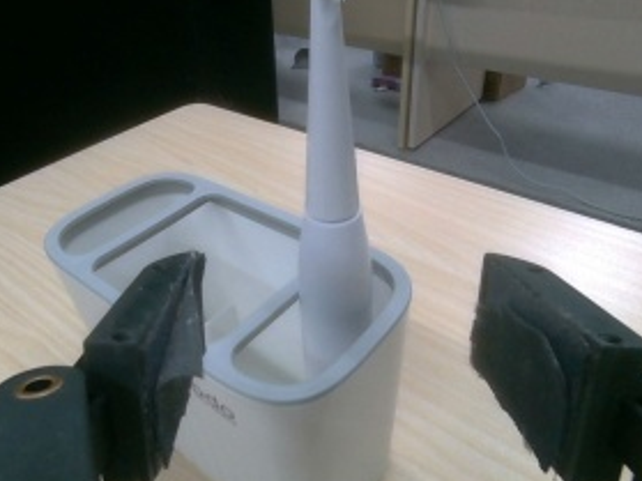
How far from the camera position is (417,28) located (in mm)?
1566

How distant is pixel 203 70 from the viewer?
1218 millimetres

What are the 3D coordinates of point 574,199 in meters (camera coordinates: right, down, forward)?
(0.757, -0.124, 1.544)

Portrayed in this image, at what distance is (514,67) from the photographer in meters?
1.469

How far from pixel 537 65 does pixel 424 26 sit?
0.357m

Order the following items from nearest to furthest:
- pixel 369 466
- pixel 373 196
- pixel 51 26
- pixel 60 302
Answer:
pixel 369 466 < pixel 60 302 < pixel 373 196 < pixel 51 26

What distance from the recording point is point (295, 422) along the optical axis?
14.4 centimetres

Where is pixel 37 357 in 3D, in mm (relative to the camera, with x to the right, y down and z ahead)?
(-177, 73, 300)

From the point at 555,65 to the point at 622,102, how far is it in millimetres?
880

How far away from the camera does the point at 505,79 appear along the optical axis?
6.730 feet

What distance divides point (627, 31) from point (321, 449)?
1.454 m

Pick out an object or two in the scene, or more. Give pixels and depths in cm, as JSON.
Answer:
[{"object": "white electric toothbrush", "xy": [330, 196], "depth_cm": 13.9}]

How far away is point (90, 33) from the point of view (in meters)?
0.937

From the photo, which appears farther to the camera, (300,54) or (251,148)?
(300,54)

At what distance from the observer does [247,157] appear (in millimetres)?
501

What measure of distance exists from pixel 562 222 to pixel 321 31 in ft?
1.101

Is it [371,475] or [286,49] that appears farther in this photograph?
[286,49]

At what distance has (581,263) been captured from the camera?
354 mm
